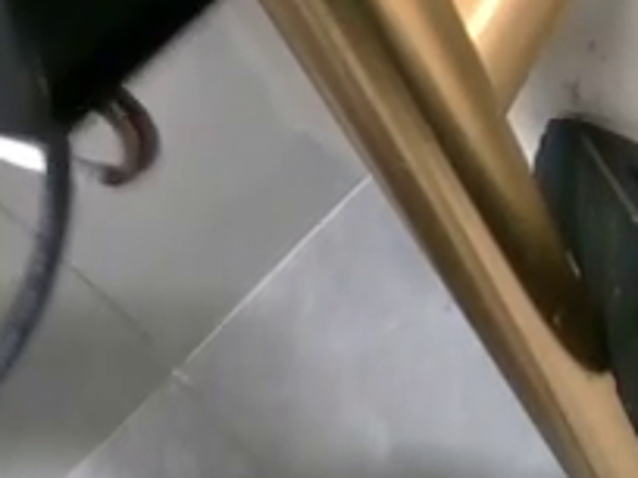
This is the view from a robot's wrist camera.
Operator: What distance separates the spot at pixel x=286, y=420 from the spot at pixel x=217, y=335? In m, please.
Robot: My estimate is 0.103 metres.
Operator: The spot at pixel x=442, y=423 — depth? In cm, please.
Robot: 78.9 centimetres.
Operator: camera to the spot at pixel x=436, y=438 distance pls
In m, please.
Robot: Looks like 0.788 metres.
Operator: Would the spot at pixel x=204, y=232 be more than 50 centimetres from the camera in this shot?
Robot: yes
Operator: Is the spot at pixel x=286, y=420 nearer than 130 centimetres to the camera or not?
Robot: yes
